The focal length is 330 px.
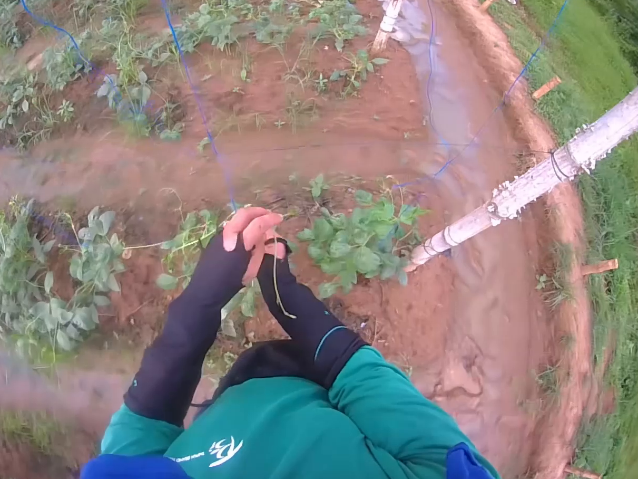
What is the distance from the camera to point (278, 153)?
1475 millimetres

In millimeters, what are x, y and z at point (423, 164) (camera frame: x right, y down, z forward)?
(558, -387, 1609)

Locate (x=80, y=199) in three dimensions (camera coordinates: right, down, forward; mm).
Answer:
(-1160, -216, 1280)

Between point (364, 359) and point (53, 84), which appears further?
point (53, 84)

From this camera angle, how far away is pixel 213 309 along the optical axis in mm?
369

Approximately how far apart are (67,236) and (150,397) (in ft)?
4.15

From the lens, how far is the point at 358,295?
1.25 metres

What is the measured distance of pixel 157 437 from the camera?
0.929 feet

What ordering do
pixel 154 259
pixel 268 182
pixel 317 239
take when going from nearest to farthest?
pixel 317 239 → pixel 154 259 → pixel 268 182

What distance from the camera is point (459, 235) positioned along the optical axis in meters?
0.84

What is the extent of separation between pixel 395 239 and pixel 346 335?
2.643 feet

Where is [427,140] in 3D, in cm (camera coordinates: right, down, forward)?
(62.9, -55.1, 170.0)

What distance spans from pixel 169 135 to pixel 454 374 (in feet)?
5.87

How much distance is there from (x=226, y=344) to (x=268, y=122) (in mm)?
1035

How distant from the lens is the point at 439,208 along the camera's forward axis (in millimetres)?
1489

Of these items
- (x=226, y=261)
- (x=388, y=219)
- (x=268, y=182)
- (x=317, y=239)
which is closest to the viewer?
(x=226, y=261)

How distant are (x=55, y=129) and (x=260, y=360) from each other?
1.78m

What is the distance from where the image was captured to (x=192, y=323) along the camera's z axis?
346 mm

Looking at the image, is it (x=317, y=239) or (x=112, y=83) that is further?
(x=112, y=83)

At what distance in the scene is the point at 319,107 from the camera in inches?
60.36

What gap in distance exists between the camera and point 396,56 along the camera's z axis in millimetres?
1604

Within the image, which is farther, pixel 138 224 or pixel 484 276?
pixel 484 276

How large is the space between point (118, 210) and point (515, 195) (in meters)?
1.49
